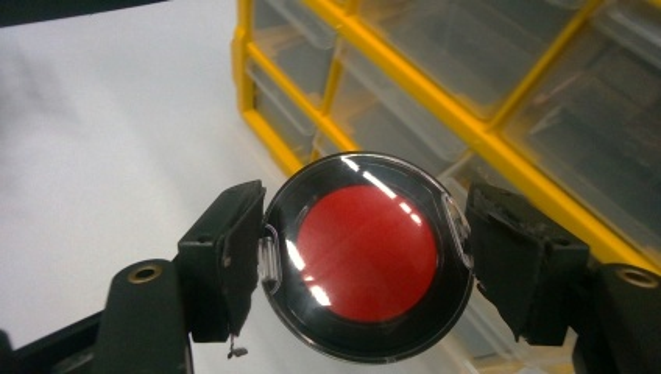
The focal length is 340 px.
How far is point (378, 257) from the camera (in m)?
0.078
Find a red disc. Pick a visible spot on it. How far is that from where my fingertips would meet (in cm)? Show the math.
Where the fingertips would meet: at (356, 206), depth ≈ 11.2 cm
Red disc: at (364, 256), depth ≈ 7.8 cm
Ahead = object depth − fingertip depth = 7.8 − 11.2 = -3.4 cm
Right of the fingertips ≈ -0.1 cm
Down from the fingertips ≈ 1.0 cm
Distance = √(ahead² + right² + down²) = √((-3.4)² + (-0.1)² + 1.0²) = 3.5 cm
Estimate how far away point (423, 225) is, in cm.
8.1
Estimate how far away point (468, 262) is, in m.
0.079
